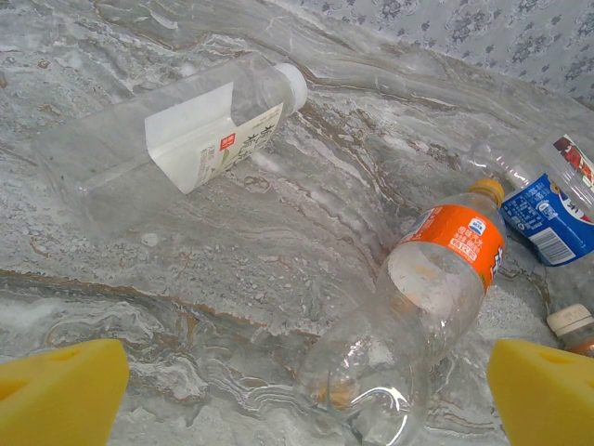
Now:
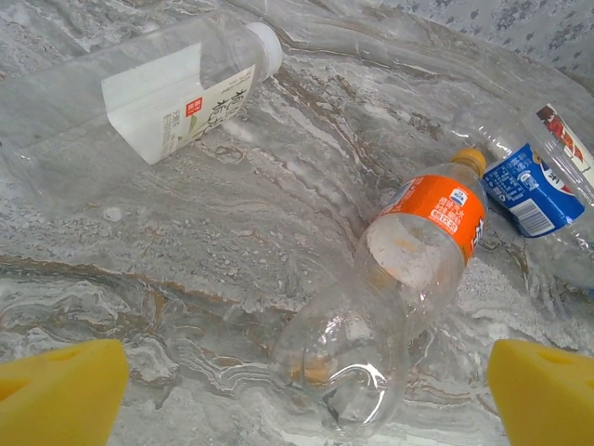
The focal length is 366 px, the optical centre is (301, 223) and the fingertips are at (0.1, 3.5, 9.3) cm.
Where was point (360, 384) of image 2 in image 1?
[383, 407]
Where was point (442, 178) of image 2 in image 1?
[460, 208]
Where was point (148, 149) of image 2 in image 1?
[184, 180]
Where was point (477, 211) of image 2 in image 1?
[496, 240]
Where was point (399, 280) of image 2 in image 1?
[420, 306]
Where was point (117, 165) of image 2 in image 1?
[154, 194]
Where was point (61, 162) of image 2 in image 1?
[105, 191]
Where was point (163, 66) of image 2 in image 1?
[199, 104]
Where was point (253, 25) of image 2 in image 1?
[281, 66]
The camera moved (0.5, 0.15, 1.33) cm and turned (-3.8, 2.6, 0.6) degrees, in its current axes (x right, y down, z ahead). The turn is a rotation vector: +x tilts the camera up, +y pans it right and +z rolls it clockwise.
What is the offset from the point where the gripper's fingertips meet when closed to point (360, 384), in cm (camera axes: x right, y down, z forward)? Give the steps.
Same point in image 1: (383, 407)
Lens distortion: small, but the parallax is too slight for a reliable depth
Estimated depth ≈ 17.1 cm
Right of the camera = (x - centre x) · depth / focal length = (360 - 301) · 17.1 / 366 = 2.8 cm
Down from the camera = (y - centre y) · depth / focal length = (384 - 223) · 17.1 / 366 = 7.5 cm
Offset = (right, down, depth) - fingertips = (2.8, 7.5, 17.1) - (0.1, 3.5, 9.3) = (2.7, 4.0, 7.8) cm
Would the fingertips close on that exact spot? no
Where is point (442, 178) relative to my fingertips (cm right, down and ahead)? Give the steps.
Same point in image 1: (460, 208)
Lens distortion: small
With the camera's turn undone = (460, 208) rotated by (3.8, -2.6, -0.6) degrees = (441, 183)
Disparity in y = 183 - 178 = 5 px, too small to triangulate
Estimated depth ≈ 25.8 cm
Right of the camera = (x - centre x) · depth / focal length = (442 - 301) · 25.8 / 366 = 9.9 cm
Down from the camera = (y - centre y) · depth / focal length = (178 - 223) · 25.8 / 366 = -3.2 cm
Offset = (right, down, depth) - fingertips = (9.9, -3.2, 25.8) - (0.1, 3.5, 9.3) = (9.8, -6.7, 16.5) cm
Would the fingertips close on that exact spot? no
